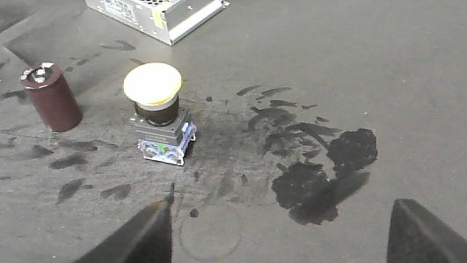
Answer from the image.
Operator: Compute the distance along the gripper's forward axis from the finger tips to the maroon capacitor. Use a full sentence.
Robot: Moving straight along its axis, the tool tip reaches the level of the maroon capacitor after 22.4 centimetres.
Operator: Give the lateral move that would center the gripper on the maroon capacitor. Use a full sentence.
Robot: The lateral move that lines the hand up with the maroon capacitor is 17.7 centimetres to the left.
